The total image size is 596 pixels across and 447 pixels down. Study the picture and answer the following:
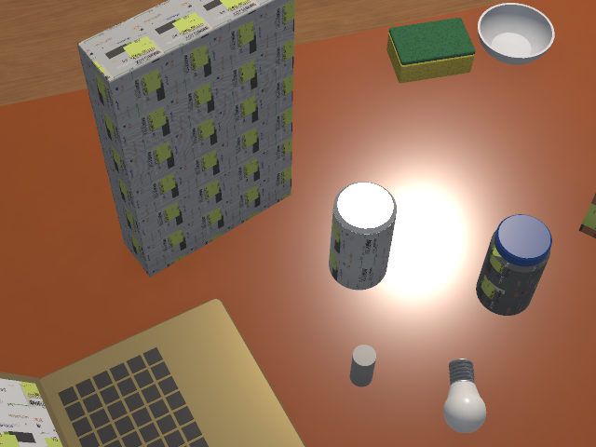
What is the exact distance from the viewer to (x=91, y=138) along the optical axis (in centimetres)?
122.5

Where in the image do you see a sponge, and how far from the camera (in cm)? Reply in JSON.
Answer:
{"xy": [430, 49], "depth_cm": 126.3}

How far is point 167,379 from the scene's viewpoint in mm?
1032

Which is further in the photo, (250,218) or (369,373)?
(250,218)

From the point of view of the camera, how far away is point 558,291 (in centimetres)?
111.3

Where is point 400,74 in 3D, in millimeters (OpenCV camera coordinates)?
(132, -191, 1268)

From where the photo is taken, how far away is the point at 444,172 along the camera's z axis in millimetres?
1204

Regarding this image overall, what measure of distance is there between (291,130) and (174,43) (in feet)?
0.783

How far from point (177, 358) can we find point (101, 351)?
0.268ft

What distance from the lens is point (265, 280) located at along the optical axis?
1.115m

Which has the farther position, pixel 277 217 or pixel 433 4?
pixel 433 4

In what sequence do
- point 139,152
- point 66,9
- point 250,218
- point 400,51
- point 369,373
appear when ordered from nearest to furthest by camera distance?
point 139,152 < point 369,373 < point 250,218 < point 400,51 < point 66,9

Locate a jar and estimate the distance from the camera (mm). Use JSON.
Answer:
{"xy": [513, 264], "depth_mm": 1012}

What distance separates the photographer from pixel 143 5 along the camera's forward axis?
2368 mm

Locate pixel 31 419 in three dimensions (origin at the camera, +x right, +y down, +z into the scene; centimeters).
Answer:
(-26.1, 19.2, 97.1)

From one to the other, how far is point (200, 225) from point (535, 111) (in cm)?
46.3

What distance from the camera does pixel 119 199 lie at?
104.3 cm

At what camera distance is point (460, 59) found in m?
1.268

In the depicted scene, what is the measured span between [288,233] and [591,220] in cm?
34.8
